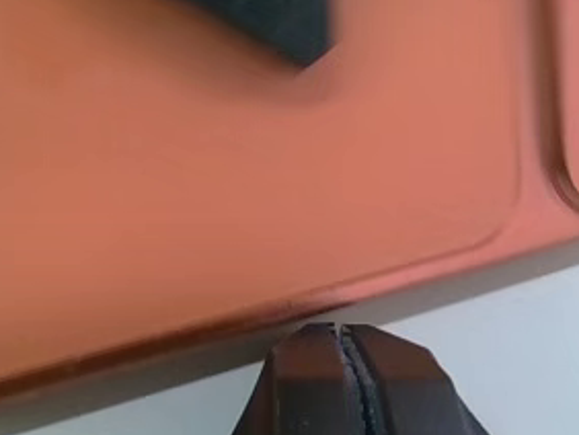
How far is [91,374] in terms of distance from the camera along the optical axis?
0.277 feet

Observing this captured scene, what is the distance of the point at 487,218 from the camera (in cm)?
10.2

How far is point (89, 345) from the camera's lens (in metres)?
0.08

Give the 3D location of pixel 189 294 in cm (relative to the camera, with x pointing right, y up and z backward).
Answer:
(-1.1, -0.8, -8.7)

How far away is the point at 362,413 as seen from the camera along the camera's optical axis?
0.07 metres

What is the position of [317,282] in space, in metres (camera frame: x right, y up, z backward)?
(0.003, -0.008, -0.094)

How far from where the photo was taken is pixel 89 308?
0.08 meters

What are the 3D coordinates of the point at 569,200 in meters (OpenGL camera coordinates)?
(0.037, 0.002, -0.107)

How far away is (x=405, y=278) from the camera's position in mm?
99

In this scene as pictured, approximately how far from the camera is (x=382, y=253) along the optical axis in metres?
0.10

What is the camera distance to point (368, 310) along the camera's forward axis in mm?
106

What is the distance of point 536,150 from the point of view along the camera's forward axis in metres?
0.11
